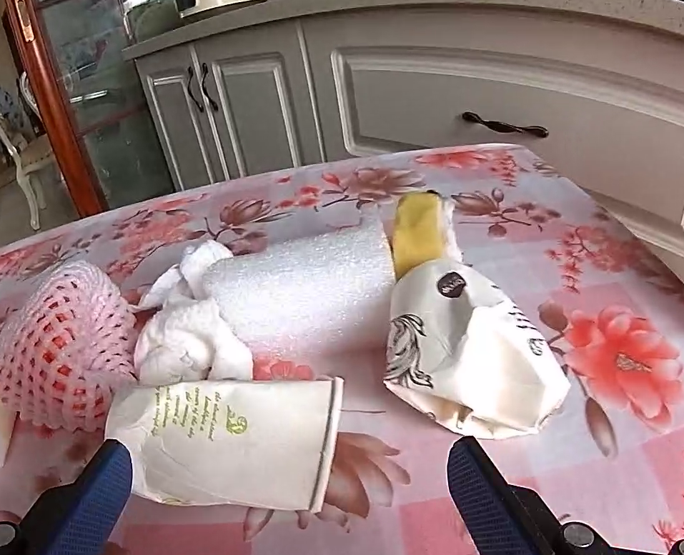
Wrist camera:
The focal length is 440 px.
The white foam sleeve near (308, 285) or the crushed paper cup near (231, 442): which one is nearer the camera? the crushed paper cup
Give me the range from the camera to the printed paper wrapper near (472, 364). 6.1 in
How far is the crushed paper cup near (231, 442) from the printed paper wrapper near (472, 364)? 3.6 in
Distance of pixel (639, 346) from the lens? 7.9 in
What depth does the camera see pixel (306, 48) at? 28.5 in
